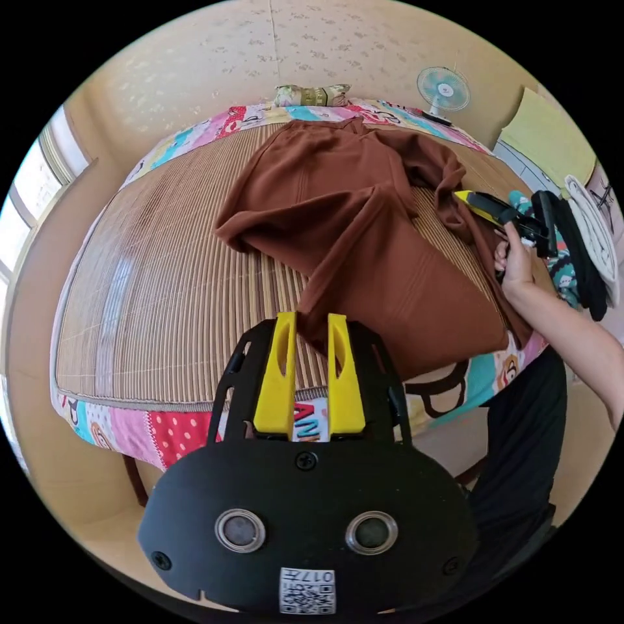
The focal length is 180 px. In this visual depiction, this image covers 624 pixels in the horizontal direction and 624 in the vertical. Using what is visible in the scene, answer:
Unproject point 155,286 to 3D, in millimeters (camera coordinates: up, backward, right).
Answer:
(46, -207, -234)

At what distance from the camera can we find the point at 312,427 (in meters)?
0.146

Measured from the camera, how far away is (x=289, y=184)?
26.3 centimetres

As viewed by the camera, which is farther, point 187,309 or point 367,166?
point 367,166

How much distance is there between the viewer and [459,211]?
20.0 cm

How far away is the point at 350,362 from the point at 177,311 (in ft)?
0.717

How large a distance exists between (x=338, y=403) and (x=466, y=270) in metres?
0.264

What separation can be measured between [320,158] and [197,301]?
1.162 ft

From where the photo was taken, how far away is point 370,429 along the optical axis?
0.060 meters

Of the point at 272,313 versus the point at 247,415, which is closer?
the point at 247,415

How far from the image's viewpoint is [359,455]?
0.046 meters

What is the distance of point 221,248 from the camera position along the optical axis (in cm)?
21.6

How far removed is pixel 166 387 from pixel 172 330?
6.9 centimetres

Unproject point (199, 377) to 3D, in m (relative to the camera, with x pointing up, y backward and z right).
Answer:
(-0.064, -0.169, -0.125)

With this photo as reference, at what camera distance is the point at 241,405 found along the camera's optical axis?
0.066 m

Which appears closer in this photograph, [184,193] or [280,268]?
[280,268]

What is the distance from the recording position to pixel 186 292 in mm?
199

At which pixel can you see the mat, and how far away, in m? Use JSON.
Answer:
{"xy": [175, 273], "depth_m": 0.211}
